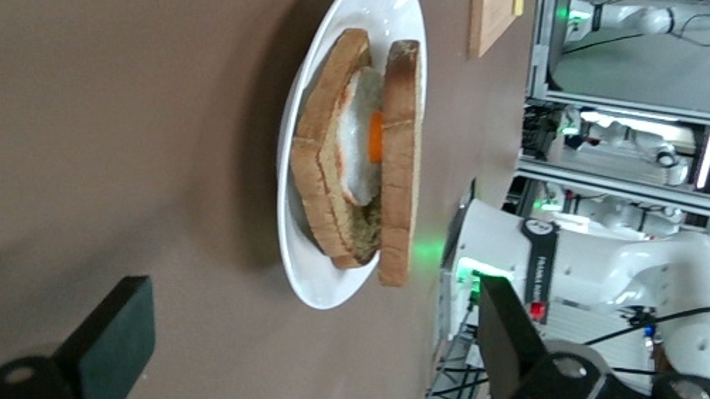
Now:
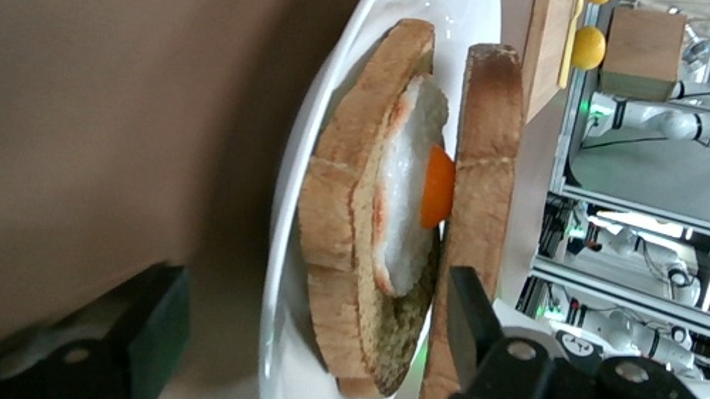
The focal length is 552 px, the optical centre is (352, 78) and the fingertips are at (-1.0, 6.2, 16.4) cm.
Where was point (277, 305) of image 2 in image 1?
[286, 216]
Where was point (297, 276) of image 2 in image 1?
[296, 201]
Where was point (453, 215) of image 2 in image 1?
[382, 156]
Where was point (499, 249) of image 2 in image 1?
[411, 172]
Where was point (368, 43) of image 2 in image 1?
[325, 51]
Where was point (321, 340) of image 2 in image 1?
[317, 235]
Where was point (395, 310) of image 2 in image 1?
[364, 214]
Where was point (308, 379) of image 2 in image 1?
[313, 261]
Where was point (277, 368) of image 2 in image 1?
[292, 254]
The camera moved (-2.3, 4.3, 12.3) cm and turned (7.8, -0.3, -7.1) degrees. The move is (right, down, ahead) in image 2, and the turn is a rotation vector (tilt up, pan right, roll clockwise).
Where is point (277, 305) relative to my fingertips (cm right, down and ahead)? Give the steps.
Match in image 1: (286, 216)
Lens distortion: small, but the parallax is too slight for a reliable depth
Depth by eye: about 14.4 cm
Right of the camera = (x - centre x) * depth / focal length = (277 - 352) * 14.4 / 552 = -2.0 cm
Down from the camera = (y - centre y) * depth / focal length = (305 - 78) * 14.4 / 552 = 5.9 cm
From the fingertips = (right, down, depth) - fingertips = (-2.0, 5.9, 14.4) - (-1.0, 6.2, 16.4) = (-1.0, -0.3, -2.0) cm
Would closing now pinch that exact spot? yes
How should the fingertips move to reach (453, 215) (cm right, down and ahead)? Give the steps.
Match in image 1: (382, 156)
Lens distortion: small
Corrected for the turn = (382, 156) rotated by (-7.8, 0.3, 7.1) degrees = (371, 238)
Disparity in x = 371 - 453 = -82 px
Pixels from centre = 371 - 352 = 19 px
Depth = (focal length * move right - pixels from centre * move ahead) / disparity = (552 * (-2.3) - 19 * 12.3) / (-82) = (-1269.6 - 233.7) / (-82) = -1503.3 / (-82) = 18.3 cm
Right of the camera = (x - centre x) * depth / focal length = (453 - 352) * 18.3 / 552 = 3.3 cm
Down from the camera = (y - centre y) * depth / focal length = (215 - 78) * 18.3 / 552 = 4.5 cm
From the fingertips = (right, down, depth) - fingertips = (3.3, 4.5, 18.3) - (-1.0, 6.2, 16.4) = (4.3, -1.7, 1.9) cm
Would closing now pinch that exact spot? no
